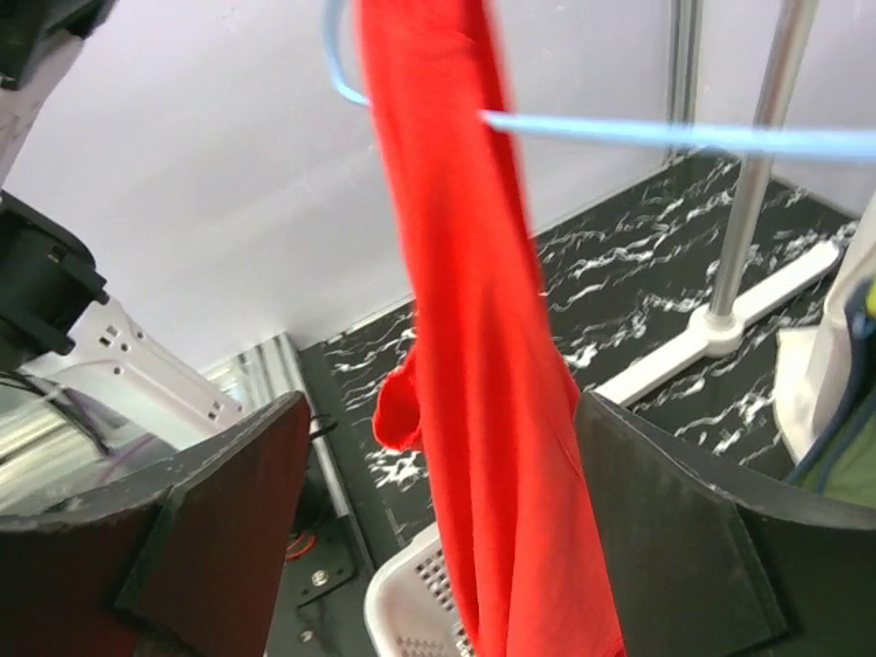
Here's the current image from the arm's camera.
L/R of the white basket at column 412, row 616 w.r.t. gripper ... Left
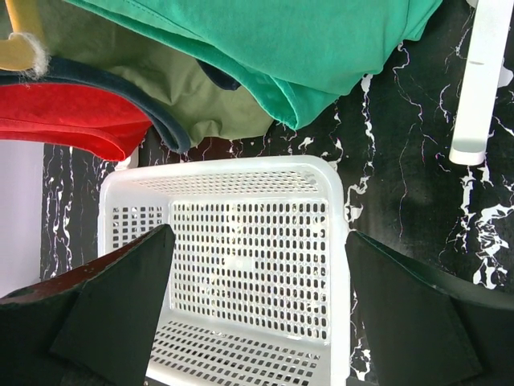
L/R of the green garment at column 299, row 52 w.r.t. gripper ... Right
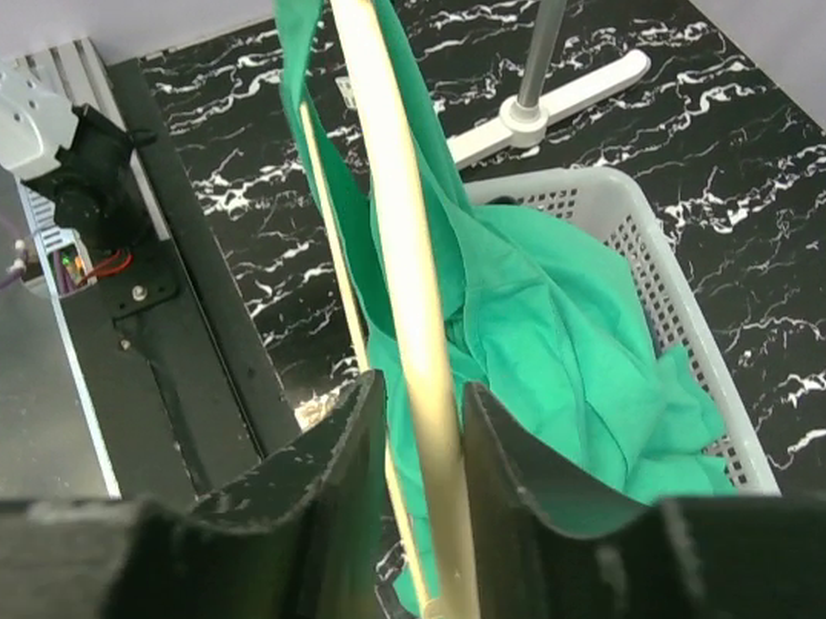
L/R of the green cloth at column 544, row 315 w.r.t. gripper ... Right
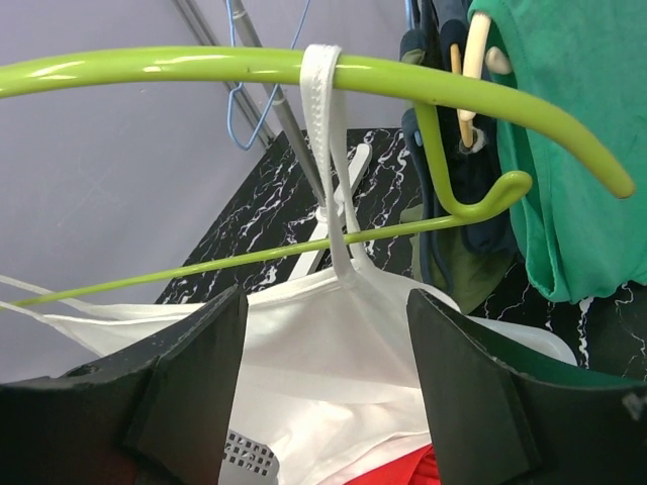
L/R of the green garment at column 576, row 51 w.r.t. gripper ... Right
